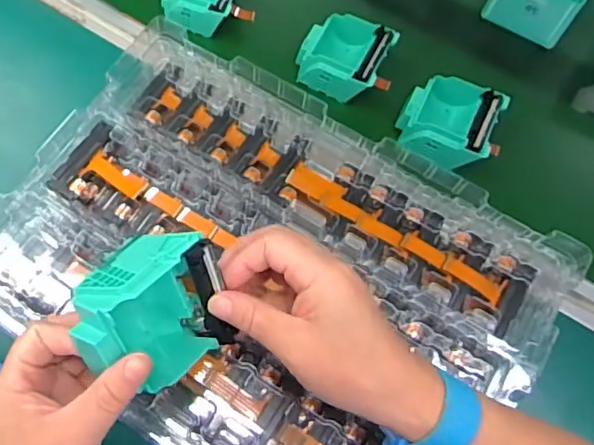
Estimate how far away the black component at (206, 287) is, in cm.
31.7
